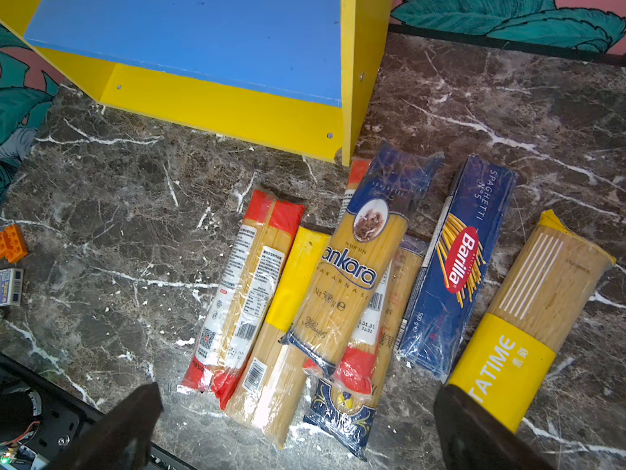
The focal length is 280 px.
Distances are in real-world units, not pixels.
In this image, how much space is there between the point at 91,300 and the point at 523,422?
0.648 metres

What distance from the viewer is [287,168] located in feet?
1.496

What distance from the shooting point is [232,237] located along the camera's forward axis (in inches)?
17.30

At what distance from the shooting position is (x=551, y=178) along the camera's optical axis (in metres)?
0.409

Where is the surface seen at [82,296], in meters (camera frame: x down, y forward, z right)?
(0.097, 0.445, -0.396)

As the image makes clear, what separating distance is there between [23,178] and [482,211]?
2.645 ft

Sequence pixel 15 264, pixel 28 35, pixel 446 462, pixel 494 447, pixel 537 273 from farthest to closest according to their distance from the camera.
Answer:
pixel 15 264 > pixel 28 35 > pixel 537 273 > pixel 446 462 > pixel 494 447

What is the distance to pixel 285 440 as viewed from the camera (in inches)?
14.35

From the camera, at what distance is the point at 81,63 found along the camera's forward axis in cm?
47.2

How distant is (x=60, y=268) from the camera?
461 millimetres

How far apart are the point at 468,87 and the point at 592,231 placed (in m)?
0.254

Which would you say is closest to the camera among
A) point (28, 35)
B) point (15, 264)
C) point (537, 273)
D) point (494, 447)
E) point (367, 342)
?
point (494, 447)

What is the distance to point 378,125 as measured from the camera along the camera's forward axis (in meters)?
0.455

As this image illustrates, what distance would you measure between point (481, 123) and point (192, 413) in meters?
0.589

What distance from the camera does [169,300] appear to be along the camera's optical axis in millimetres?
427

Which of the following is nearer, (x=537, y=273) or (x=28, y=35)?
(x=537, y=273)

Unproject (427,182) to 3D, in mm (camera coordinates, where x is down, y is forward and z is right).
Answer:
(-58, 341, 135)

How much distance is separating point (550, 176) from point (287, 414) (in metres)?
0.473

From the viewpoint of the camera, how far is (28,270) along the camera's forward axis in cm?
46.7

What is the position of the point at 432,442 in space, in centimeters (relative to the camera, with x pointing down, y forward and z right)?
(24.4, 35.2, 14.8)

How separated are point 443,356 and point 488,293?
0.366ft

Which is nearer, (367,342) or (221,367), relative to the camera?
(367,342)
